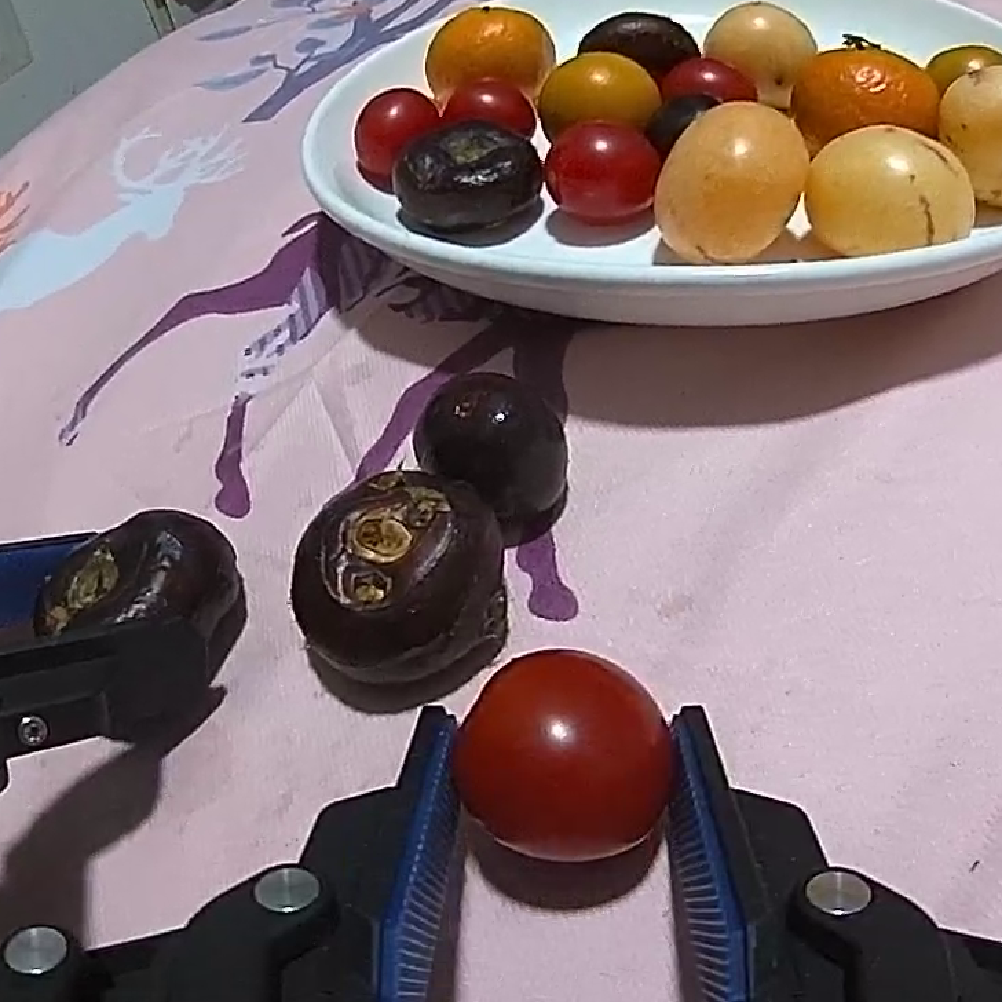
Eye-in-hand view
[request] Seen from the camera, does the dark round fruit at (487, 434) appear closer or farther than the red tomato at (563, 757)?
[reply] Farther.
[request] Image-space vertical direction needed to move the dark round fruit at (487, 434) onto the red tomato at (563, 757): up or down?
[reply] Down.
[request] Considering only width, is the red tomato at (563, 757) narrow enough to pass between fingers opened to 1 cm?
[reply] No.
[request] How do I get the red tomato at (563, 757) to the location of the plate at (556, 266)? Answer in camera directions: left/right, up/down, forward/back. Measure in cm.
[reply] Left: 0.2 cm / up: 8.3 cm / forward: 6.3 cm.
